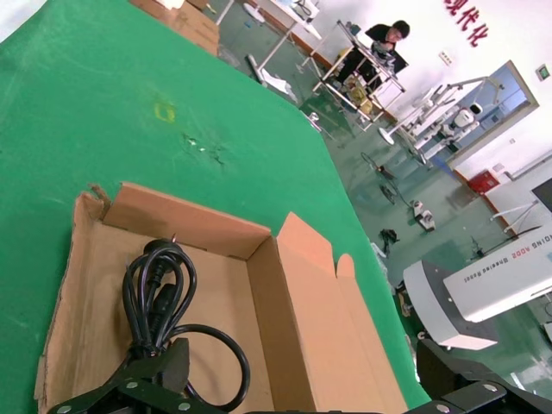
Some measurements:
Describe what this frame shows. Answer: A tilted view of a workshop, with a coiled black cable in an open cardboard box on a green surface and a person in dark clothing working in the background.
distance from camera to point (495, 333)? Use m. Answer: 2.318 m.
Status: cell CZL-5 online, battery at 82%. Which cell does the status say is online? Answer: Cell CZL-5 is online.
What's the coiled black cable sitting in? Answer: An open cardboard box
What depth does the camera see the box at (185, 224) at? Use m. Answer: 0.347 m.
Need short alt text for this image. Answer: Black cable in an open cardboard box on a green work surface in a workshop.
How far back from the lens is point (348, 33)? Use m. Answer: 3.774 m.
